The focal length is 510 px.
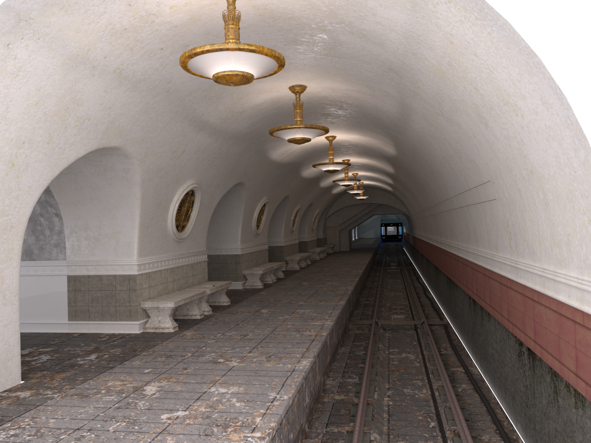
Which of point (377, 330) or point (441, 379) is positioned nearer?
point (441, 379)

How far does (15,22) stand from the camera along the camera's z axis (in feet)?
14.1

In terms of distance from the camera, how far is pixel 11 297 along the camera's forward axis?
18.7 feet

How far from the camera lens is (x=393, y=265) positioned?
1256 inches

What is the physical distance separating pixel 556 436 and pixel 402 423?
8.47 ft

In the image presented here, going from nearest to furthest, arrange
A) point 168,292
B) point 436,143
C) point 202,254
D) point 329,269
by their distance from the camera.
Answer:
point 436,143 < point 168,292 < point 202,254 < point 329,269

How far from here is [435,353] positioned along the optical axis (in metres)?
10.1

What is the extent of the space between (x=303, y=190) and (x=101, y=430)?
54.7 ft

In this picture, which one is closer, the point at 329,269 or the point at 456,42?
the point at 456,42

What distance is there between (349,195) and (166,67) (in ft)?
87.0

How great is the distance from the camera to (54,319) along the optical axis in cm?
876

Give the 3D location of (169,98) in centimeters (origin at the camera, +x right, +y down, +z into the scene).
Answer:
(-175, -171, 712)

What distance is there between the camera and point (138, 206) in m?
8.35

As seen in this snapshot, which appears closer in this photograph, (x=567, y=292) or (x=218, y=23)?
(x=567, y=292)

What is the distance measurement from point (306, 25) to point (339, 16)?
58 cm

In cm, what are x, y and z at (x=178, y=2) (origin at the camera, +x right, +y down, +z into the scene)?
(-116, -218, 509)

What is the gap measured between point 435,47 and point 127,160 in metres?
4.80

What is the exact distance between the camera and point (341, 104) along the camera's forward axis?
9573 millimetres

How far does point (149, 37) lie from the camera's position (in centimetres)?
553

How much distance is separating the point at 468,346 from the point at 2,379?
8.51 metres

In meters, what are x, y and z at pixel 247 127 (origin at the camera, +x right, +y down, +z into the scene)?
(-0.94, -1.86, 10.08)

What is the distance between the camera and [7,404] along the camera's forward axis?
5072 mm

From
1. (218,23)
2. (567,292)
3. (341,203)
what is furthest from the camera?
(341,203)
